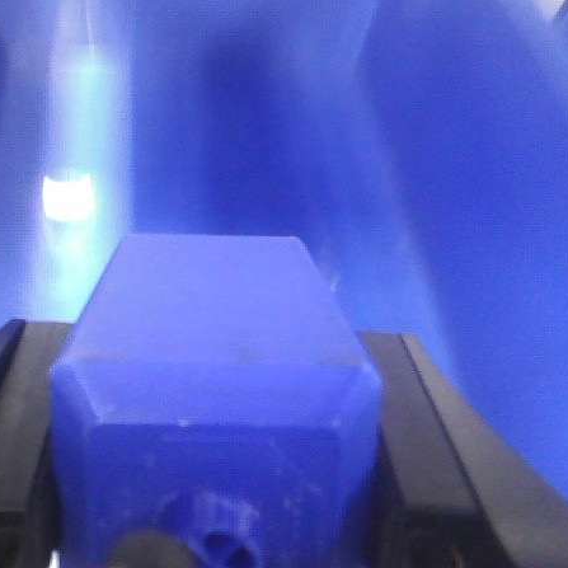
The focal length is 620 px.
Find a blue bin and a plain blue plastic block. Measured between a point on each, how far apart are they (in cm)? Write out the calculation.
Blue bin: at (388, 111), depth ~ 46.1 cm
Plain blue plastic block: at (215, 384), depth ~ 7.6 cm
Gap across the image ~ 17.7 cm
Depth gap = 46.1 - 7.6 = 38.5 cm
Straight-line distance = sqrt(gap across the image**2 + depth gap**2) = sqrt(17.7**2 + 38.5**2) = 42.4 cm
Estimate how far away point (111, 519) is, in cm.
7.7
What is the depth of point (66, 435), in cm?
7.8
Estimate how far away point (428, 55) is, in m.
0.403
